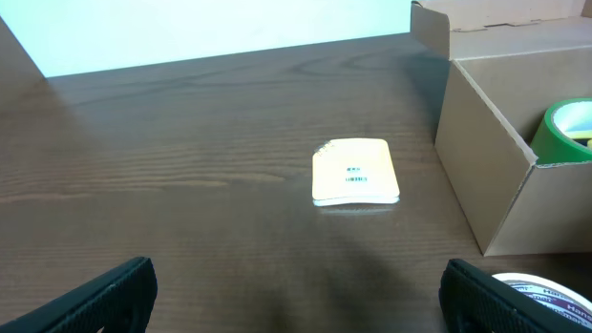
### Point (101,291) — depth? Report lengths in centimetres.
7.1 centimeters.

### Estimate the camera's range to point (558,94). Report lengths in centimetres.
28.6 centimeters.

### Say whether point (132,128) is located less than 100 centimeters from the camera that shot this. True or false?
True.

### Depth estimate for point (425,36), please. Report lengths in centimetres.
32.2 centimeters.

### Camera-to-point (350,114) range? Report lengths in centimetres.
39.8 centimeters.

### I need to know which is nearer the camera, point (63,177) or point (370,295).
Point (370,295).

